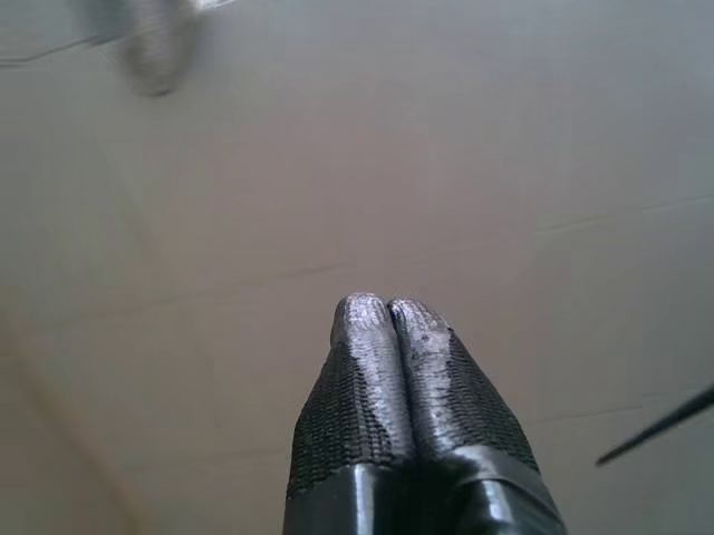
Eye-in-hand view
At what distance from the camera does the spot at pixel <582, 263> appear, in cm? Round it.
Around 42 cm

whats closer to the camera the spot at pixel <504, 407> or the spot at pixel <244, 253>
The spot at pixel <504, 407>

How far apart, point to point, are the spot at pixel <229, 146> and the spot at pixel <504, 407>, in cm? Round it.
Around 37 cm

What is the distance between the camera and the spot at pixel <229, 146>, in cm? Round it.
Around 39 cm

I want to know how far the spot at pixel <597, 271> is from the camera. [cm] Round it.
Around 42 cm

